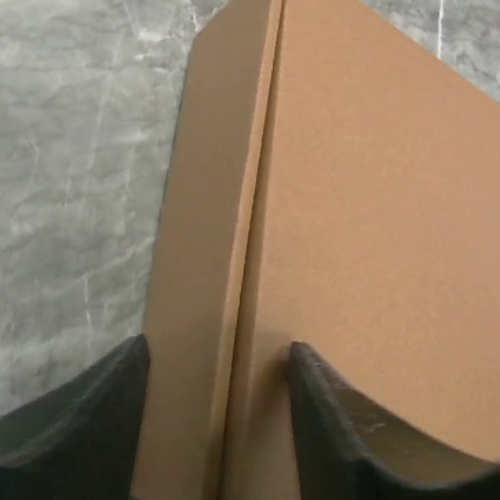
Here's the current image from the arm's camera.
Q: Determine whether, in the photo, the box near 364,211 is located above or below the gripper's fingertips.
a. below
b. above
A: b
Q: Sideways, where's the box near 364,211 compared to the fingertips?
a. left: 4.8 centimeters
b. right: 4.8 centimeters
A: b
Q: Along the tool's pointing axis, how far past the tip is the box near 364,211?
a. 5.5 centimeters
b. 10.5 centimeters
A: a
